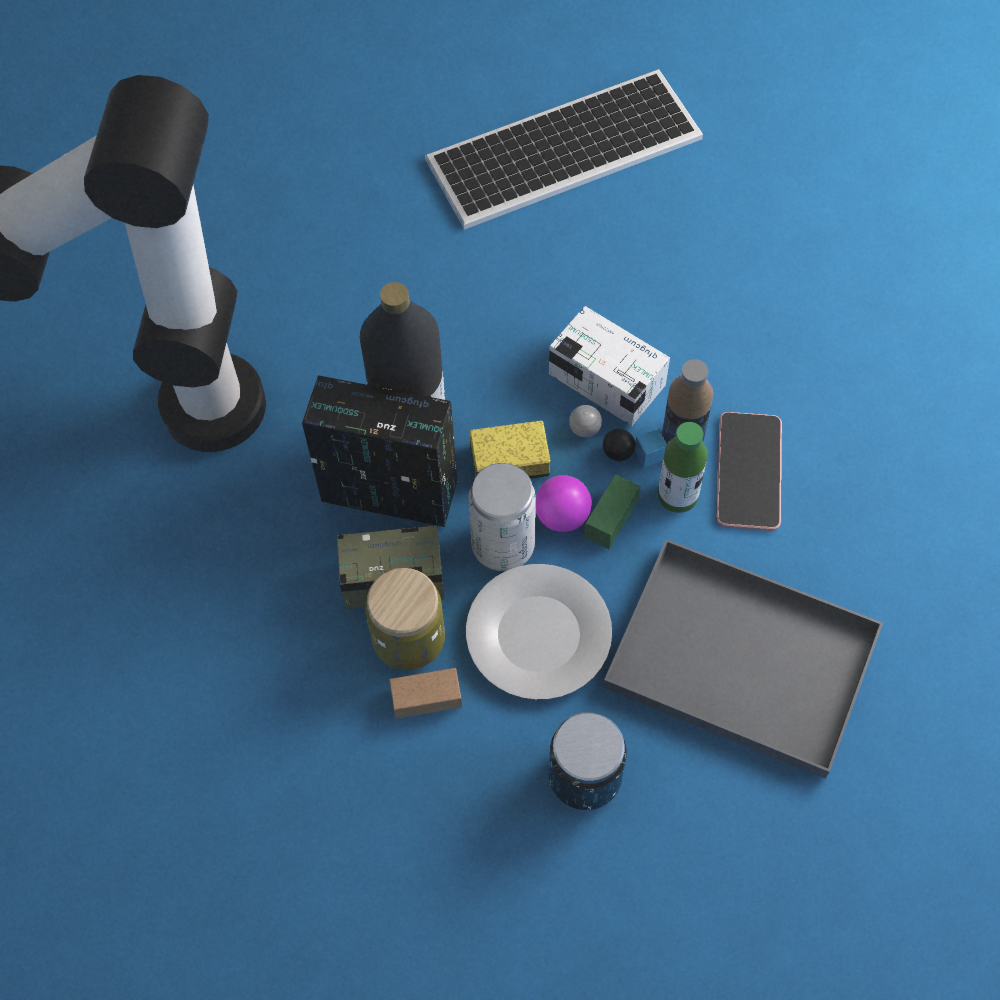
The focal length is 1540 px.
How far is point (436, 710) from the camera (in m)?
1.741
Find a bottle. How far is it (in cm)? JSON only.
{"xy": [683, 469], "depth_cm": 176.4}
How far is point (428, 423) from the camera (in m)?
1.698
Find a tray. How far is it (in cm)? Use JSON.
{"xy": [744, 657], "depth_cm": 176.7}
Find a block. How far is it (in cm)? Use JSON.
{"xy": [612, 511], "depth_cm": 181.6}
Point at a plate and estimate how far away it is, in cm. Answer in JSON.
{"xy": [539, 631], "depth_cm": 178.4}
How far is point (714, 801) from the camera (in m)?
1.693
